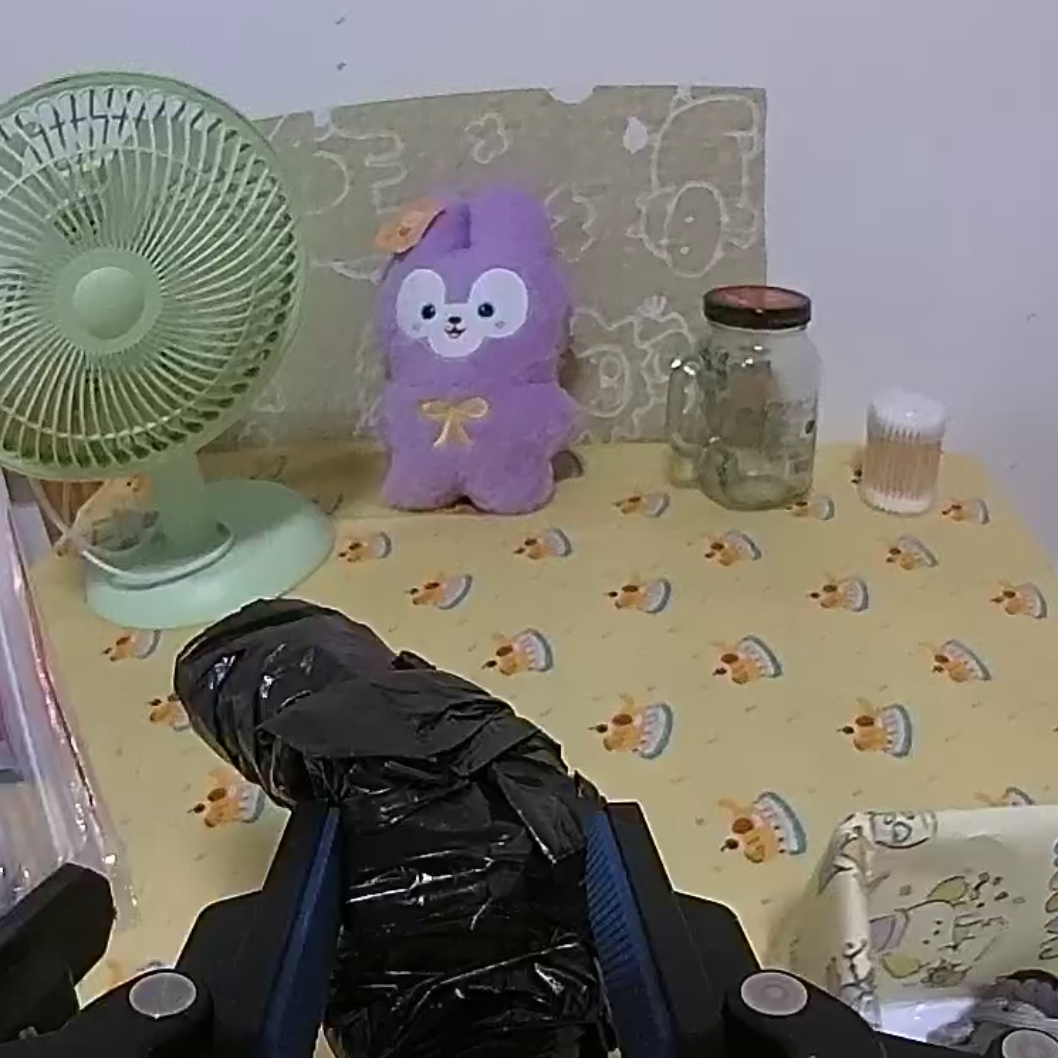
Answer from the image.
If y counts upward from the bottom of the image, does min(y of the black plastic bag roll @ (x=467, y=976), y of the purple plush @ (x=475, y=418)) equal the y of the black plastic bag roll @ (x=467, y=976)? yes
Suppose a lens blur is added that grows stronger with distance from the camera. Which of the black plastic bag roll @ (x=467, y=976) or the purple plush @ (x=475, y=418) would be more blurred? the purple plush
